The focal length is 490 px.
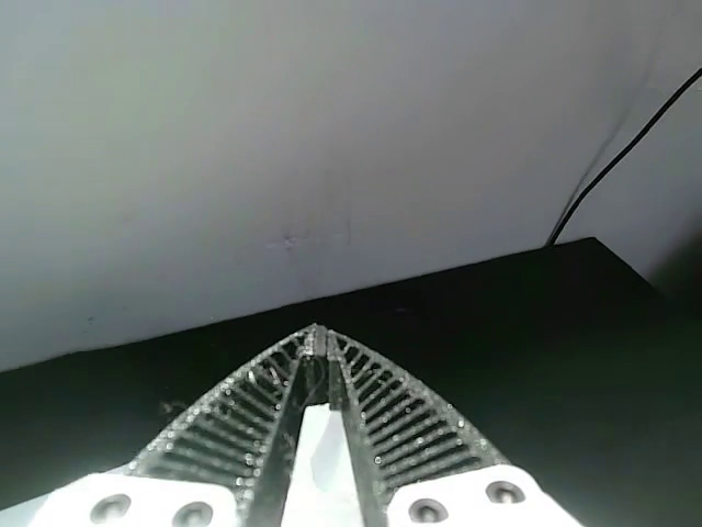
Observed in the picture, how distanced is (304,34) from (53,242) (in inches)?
6.51

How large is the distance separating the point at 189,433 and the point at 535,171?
317mm

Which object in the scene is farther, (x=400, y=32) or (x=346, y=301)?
(x=346, y=301)

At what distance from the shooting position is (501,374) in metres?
0.308

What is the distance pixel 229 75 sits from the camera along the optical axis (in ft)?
0.757

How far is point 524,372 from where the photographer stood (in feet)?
1.022

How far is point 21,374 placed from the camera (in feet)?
0.920

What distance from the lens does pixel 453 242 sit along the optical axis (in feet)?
1.200

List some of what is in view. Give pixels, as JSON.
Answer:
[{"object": "black cable", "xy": [618, 157]}]

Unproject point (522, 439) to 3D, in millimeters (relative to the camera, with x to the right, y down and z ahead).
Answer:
(88, 98, 277)

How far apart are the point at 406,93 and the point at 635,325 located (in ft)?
0.756

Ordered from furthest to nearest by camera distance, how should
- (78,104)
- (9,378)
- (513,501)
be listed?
(9,378), (78,104), (513,501)

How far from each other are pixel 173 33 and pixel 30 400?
0.683 feet

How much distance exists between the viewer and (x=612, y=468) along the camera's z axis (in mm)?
270

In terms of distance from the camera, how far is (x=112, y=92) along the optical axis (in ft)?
0.714

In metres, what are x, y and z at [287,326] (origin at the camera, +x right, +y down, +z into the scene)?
(-0.050, 0.041, 0.323)

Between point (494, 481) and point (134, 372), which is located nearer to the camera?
point (494, 481)

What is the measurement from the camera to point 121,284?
28.6cm
